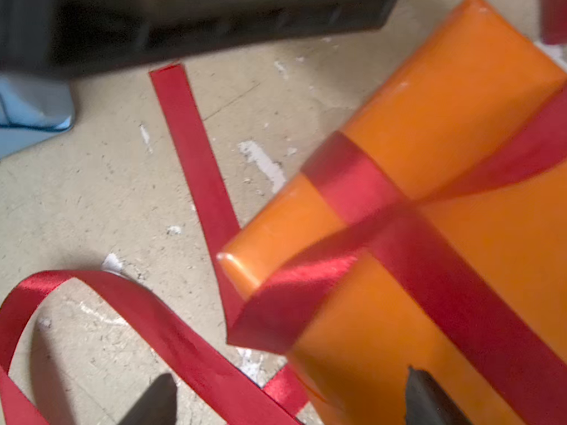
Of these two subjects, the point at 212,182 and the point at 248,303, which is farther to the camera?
the point at 212,182

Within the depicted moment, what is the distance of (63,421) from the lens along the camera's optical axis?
20.1 cm

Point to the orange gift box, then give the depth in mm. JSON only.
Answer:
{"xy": [566, 281], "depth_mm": 117}

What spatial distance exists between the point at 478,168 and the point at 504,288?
36 millimetres

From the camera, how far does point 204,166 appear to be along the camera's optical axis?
21.5cm

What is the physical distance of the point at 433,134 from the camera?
127 millimetres

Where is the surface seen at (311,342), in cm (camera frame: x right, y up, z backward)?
(0.9, -3.8, -12.2)

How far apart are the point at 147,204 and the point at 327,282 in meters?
0.133

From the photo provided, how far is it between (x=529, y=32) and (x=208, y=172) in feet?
0.671

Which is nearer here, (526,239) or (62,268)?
(526,239)

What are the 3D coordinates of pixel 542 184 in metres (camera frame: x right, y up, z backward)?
(0.085, 0.009, -0.121)

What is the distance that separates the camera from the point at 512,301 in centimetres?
11.7

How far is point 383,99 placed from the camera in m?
0.132

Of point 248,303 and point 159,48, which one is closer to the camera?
point 159,48

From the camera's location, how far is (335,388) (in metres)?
0.120

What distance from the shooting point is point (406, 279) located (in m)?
0.120

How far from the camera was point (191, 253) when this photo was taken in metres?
0.209

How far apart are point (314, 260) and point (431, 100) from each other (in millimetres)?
67
